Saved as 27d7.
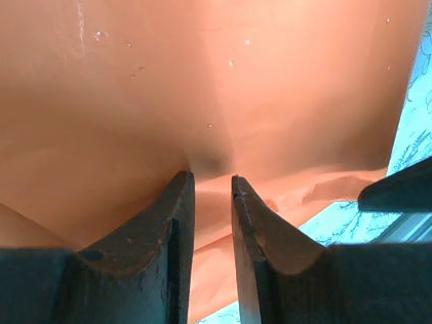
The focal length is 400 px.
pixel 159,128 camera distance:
127mm.
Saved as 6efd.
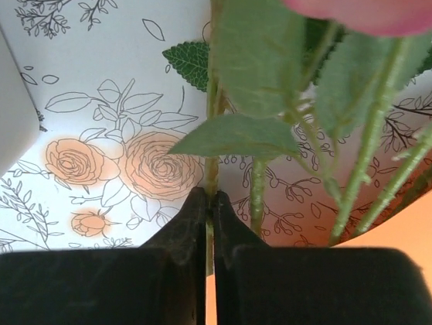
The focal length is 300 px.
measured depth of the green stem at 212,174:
143mm.
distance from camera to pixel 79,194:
151mm.
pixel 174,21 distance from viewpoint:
108mm.
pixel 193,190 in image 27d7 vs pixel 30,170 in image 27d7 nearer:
Pixel 30,170 in image 27d7.
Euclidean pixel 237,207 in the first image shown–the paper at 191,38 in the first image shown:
52mm.
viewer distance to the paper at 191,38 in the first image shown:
118mm.
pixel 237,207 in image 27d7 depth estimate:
109mm.
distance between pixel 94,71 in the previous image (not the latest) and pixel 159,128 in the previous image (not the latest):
29mm.
